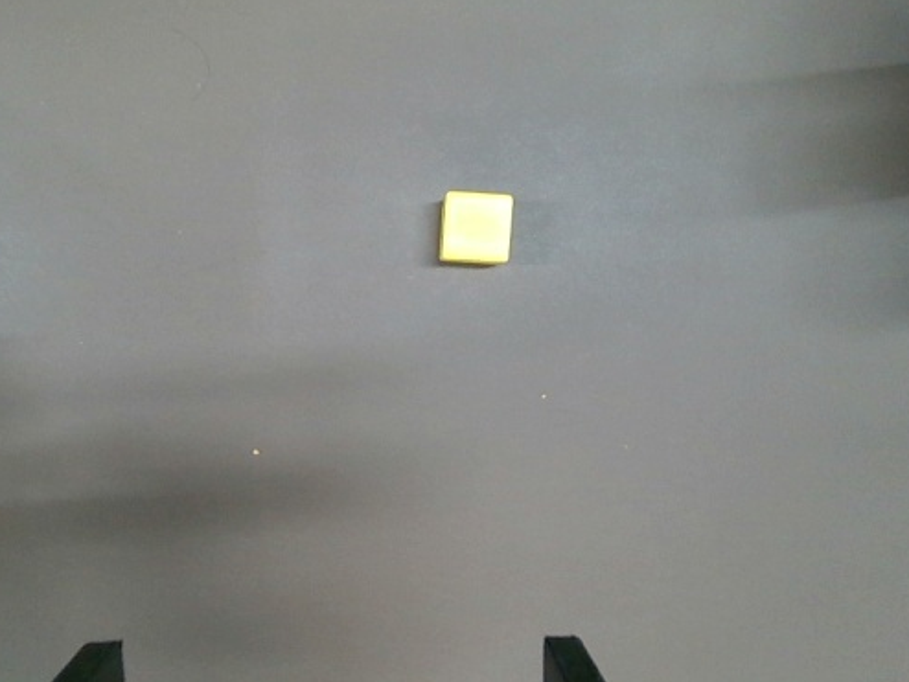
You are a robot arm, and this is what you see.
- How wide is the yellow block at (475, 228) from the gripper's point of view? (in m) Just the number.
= 0.055
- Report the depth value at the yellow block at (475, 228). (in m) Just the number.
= 0.532
